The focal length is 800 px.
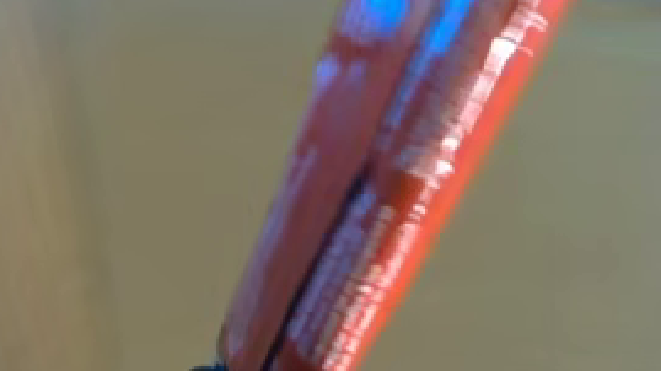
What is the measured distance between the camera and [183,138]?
26.7cm

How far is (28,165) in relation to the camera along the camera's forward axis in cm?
23.3

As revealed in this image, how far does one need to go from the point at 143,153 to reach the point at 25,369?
80 millimetres

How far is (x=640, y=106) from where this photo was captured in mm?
231

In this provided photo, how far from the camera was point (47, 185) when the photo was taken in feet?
0.810

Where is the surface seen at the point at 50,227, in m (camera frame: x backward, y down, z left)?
(-0.253, 0.013, 0.090)

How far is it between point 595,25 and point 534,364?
13.6 centimetres

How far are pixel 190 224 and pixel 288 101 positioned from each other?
69 millimetres

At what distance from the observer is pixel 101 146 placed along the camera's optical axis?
275mm

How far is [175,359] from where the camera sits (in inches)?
13.37

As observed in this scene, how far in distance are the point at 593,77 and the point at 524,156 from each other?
3.3 cm

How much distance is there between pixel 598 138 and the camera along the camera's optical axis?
0.240m

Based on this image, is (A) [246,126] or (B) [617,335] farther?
(B) [617,335]

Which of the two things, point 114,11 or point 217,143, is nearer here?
point 114,11

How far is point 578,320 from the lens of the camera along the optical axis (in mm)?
284

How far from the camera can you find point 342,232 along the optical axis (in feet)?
0.246

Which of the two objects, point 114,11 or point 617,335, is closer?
point 114,11

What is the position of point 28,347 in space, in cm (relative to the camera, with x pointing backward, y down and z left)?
(-25.1, 5.1, 9.6)

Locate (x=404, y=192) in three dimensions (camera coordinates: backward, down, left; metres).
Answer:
(-0.072, 0.001, -0.006)

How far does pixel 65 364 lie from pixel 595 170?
188 mm
